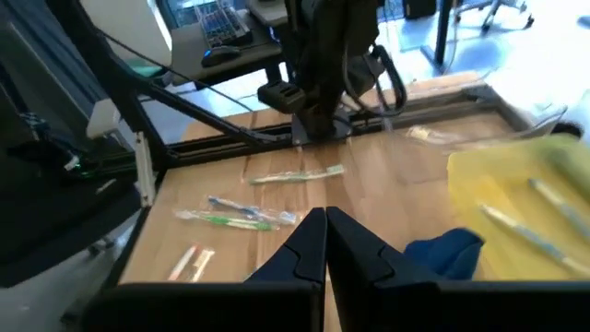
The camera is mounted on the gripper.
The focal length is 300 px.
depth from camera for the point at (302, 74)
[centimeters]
39 centimeters
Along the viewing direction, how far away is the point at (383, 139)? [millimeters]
618 millimeters
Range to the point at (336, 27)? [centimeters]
30 centimeters
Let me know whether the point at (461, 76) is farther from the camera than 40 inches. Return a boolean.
False
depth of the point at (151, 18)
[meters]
3.01 meters
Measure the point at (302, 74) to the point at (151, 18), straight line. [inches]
131 inches
